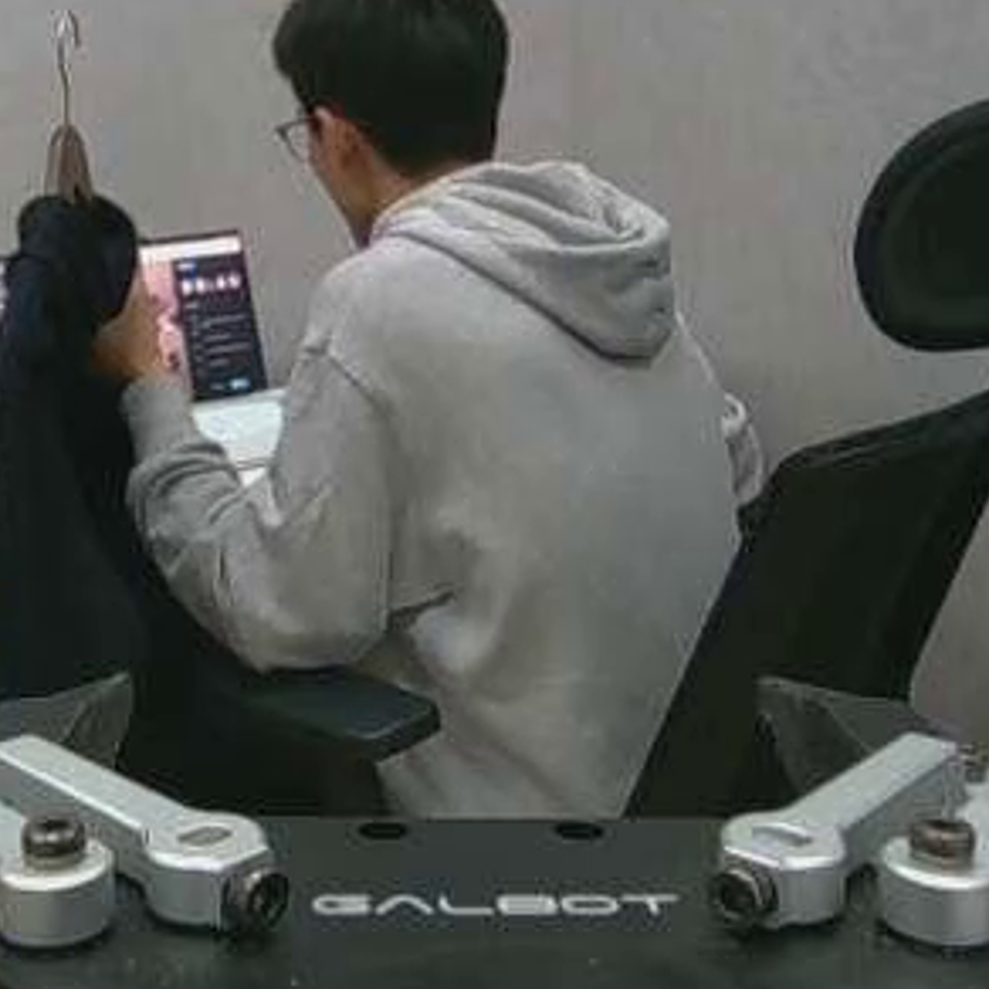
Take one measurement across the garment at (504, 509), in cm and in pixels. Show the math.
Actual span ≈ 45.2 cm
Edge pixels: (269, 670), (708, 370)
Apparent span = √((708 - 269)² + (670 - 370)²) = 532 px
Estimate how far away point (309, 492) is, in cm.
101.7
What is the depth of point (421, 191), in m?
1.089
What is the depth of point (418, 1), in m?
1.100
